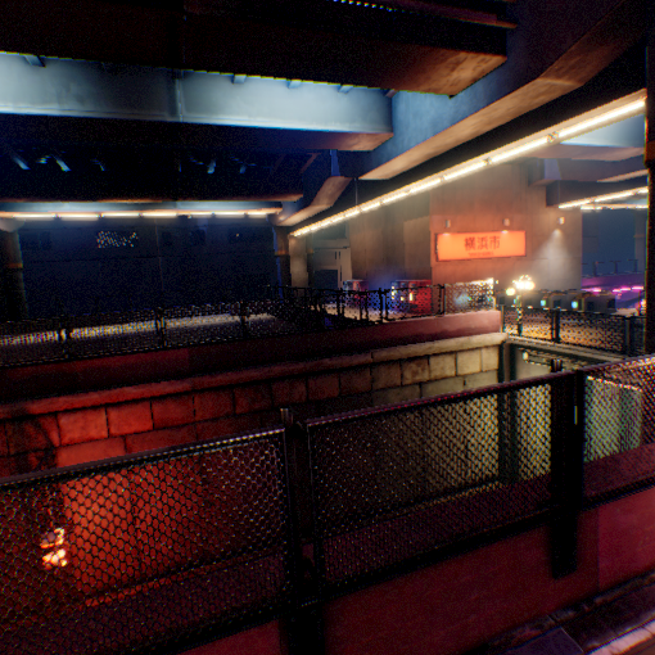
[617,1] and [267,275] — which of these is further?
[267,275]

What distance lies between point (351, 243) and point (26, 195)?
22570 mm

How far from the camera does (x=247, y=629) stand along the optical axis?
271 centimetres

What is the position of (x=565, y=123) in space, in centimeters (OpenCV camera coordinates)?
(587, -503, 1000)

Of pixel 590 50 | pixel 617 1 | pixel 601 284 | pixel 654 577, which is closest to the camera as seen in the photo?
pixel 654 577

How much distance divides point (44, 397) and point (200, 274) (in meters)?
34.9

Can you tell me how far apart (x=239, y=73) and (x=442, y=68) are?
4.86 metres

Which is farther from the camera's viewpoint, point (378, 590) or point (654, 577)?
point (654, 577)

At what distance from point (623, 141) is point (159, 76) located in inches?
767

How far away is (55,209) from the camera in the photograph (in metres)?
25.3

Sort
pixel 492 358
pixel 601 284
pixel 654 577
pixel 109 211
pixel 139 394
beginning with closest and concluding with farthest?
pixel 654 577 < pixel 139 394 < pixel 492 358 < pixel 109 211 < pixel 601 284

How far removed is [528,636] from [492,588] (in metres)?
0.53

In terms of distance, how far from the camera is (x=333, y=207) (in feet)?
80.4

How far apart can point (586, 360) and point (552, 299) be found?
24.4 ft

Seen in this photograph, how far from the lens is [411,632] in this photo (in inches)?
125

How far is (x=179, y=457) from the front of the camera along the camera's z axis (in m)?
2.27

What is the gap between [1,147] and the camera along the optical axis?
1746cm

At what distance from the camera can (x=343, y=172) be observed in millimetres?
18963

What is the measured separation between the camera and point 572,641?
11.2 feet

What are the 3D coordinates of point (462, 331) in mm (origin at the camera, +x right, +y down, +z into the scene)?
(5325, 150, 16129)

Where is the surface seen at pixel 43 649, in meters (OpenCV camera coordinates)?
(-1.72, 1.94, 2.53)

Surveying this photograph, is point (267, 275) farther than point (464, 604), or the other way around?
point (267, 275)

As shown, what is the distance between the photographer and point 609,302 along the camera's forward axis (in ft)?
62.1
